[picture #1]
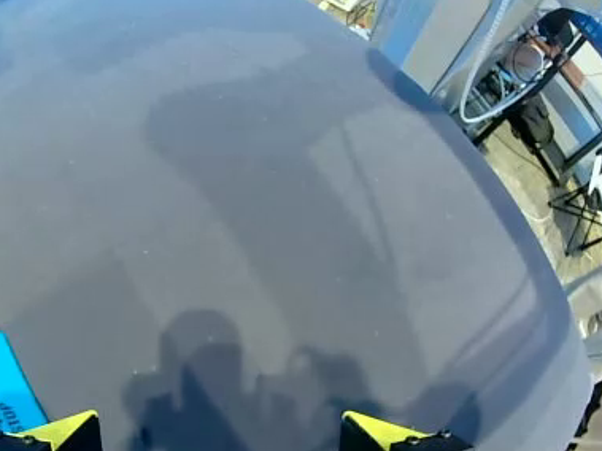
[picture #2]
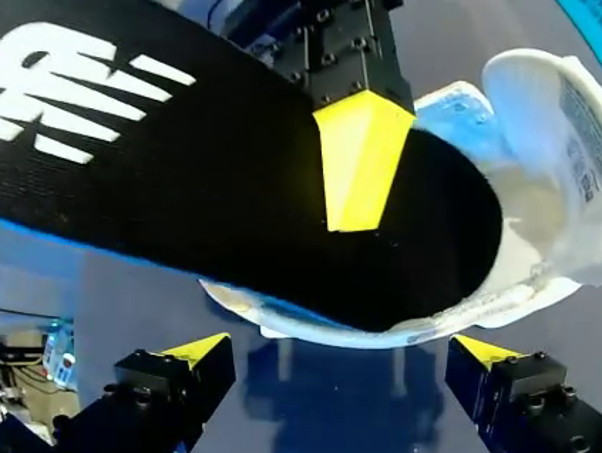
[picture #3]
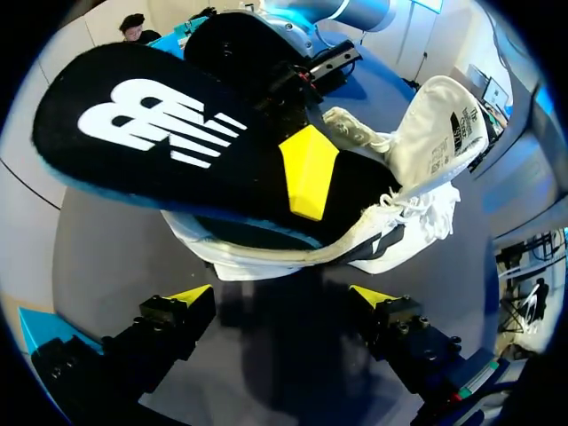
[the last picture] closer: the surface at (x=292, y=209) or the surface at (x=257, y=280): the surface at (x=292, y=209)
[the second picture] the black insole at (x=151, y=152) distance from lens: 58 mm
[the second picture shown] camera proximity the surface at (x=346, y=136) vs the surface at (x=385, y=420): the surface at (x=346, y=136)
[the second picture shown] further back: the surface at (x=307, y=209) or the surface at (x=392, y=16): the surface at (x=392, y=16)
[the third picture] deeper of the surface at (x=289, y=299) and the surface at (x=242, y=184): the surface at (x=289, y=299)
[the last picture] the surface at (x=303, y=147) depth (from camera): 77 mm
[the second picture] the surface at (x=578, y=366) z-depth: 143 mm
